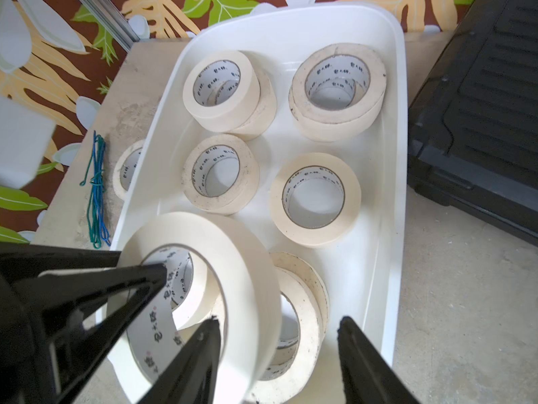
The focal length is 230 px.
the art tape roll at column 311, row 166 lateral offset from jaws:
1.8 inches to the right.
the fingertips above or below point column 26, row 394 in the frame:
Above.
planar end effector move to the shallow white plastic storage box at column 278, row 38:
0.0 inches to the right, 5.6 inches up.
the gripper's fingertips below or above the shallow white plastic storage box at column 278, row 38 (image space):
Below.
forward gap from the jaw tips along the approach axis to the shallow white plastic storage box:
14.4 inches.
